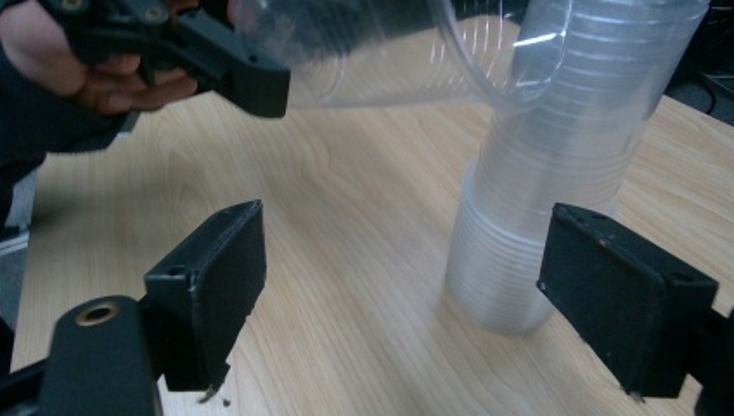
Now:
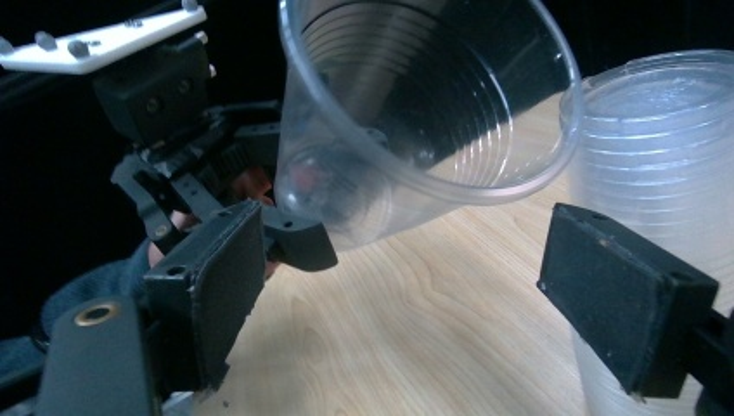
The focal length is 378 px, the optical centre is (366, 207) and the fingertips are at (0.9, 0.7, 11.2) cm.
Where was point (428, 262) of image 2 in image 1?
[328, 143]
